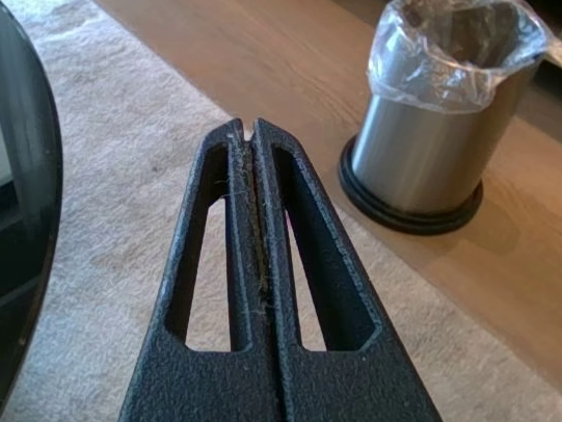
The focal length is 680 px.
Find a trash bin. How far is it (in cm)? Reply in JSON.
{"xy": [438, 108], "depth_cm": 82.2}
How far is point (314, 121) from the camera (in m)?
1.21
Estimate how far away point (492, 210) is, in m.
1.07
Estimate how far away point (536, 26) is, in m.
0.88
